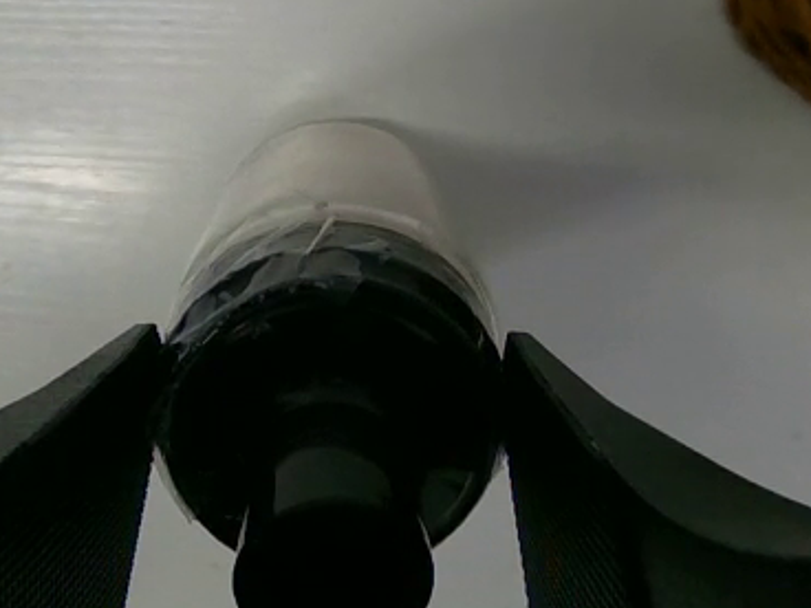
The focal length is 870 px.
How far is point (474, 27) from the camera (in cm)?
23.4
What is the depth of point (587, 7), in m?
0.233
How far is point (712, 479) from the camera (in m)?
0.085
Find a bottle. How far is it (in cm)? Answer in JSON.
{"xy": [327, 421], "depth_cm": 11.7}
